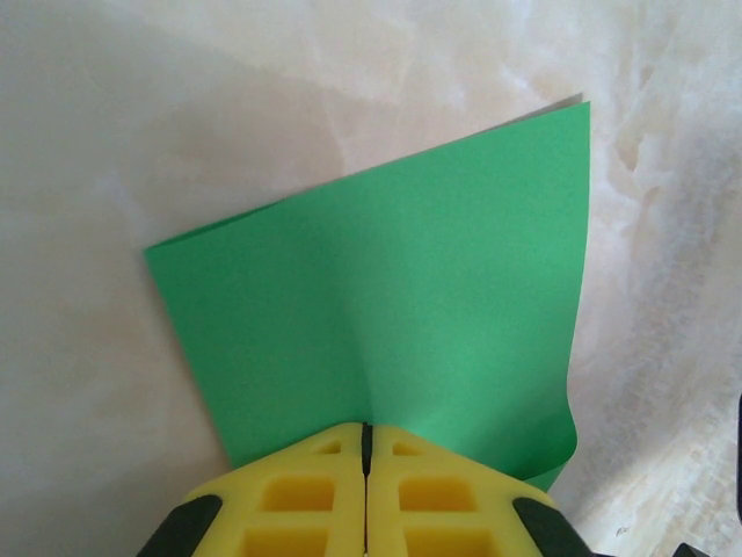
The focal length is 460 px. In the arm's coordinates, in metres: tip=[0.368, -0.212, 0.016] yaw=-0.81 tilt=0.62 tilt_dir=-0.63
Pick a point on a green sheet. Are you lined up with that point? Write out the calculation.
Green sheet: at (402, 295)
Where the gripper would land, going straight down: (362, 444)
Offset right in the picture ≈ 0.008 m
Offset up in the picture ≈ 0.032 m
Picture right, in the arm's axes = (cos(yaw), sin(yaw)) = (cos(-0.81), sin(-0.81)) = (0.689, -0.724)
Picture up, in the arm's axes = (-sin(yaw), cos(yaw)) = (0.724, 0.689)
Move = offset right * picture right + offset up * picture up = 0.008 * (0.689, -0.724) + 0.032 * (0.724, 0.689) = (0.029, 0.016) m
Target = tip + move = (0.368, -0.212) + (0.029, 0.016) = (0.397, -0.196) m
Length of the move = sqrt(0.029^2 + 0.016^2) = 0.033 m
Lined up (within 0.02 m)? 0.033 >= 0.02, so no
